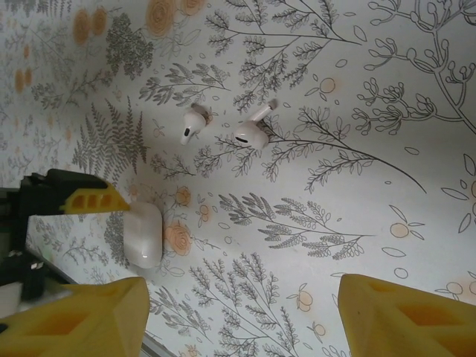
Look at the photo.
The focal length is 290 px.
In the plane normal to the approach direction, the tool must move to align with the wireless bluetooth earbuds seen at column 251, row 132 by 0.007 m right and 0.019 m up.
